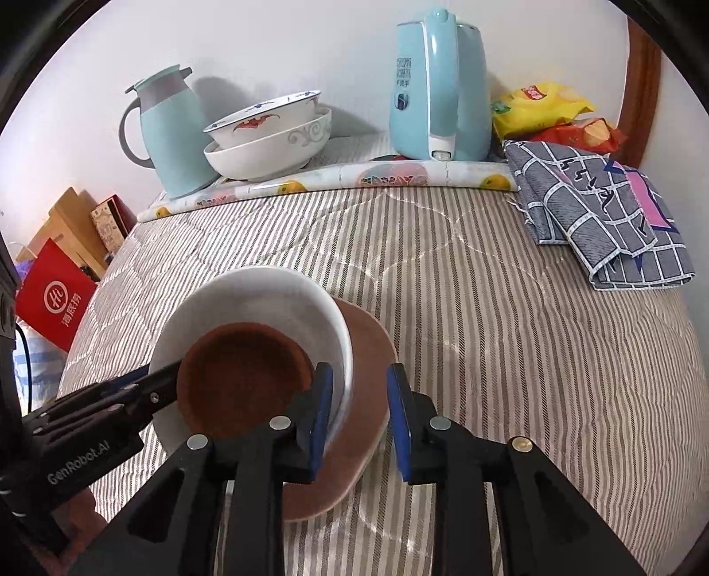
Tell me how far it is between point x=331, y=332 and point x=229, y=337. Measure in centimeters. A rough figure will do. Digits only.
6
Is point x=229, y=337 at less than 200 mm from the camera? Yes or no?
Yes
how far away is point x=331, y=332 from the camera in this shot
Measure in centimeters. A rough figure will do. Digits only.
13
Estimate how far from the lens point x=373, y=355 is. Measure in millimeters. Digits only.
147
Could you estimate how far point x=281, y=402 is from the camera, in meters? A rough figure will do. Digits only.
0.12
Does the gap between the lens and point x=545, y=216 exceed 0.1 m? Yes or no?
Yes
